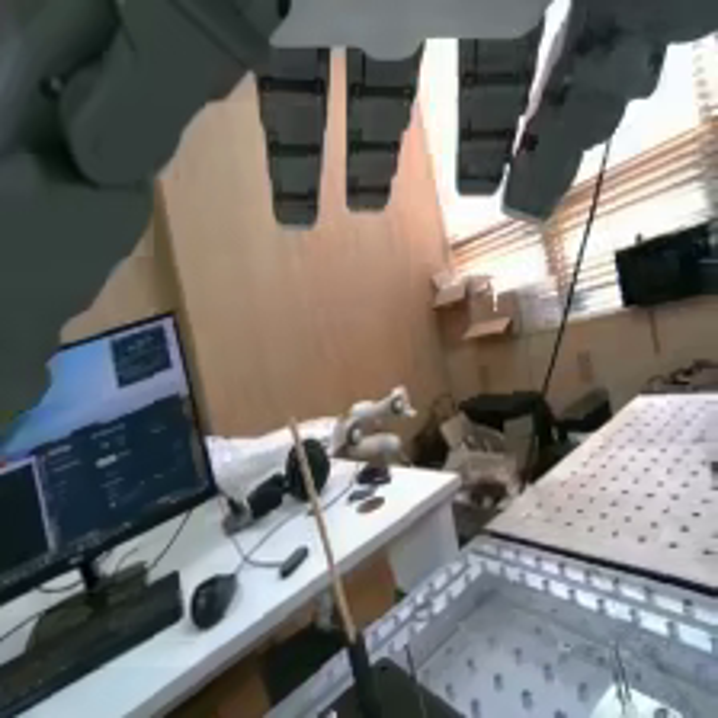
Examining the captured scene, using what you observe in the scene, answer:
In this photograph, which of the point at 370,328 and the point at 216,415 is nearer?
the point at 216,415

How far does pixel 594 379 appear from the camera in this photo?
8.669 ft

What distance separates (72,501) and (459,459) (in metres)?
2.012

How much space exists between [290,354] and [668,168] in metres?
2.176

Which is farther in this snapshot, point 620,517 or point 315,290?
point 315,290

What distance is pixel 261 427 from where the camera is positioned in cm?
250.6

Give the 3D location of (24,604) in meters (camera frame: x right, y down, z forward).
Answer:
(-0.741, 0.406, 0.952)

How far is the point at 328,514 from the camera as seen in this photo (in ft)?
2.943

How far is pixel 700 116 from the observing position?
208.3 centimetres

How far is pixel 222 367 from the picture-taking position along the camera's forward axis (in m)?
2.416

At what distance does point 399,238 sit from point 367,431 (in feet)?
3.828

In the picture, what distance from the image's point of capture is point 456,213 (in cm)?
357.9

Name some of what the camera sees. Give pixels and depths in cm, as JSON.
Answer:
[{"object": "keyboard", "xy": [88, 642], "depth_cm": 68.2}, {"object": "screen", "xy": [120, 434], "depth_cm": 87.5}, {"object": "mouse", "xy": [213, 601], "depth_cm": 65.4}]

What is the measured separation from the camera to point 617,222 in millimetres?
2518

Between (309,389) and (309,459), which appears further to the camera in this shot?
(309,389)

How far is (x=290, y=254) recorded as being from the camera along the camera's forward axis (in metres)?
2.734

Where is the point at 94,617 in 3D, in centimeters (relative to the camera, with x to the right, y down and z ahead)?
(-46.9, 34.1, 76.0)

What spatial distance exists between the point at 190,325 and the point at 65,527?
1.610 m
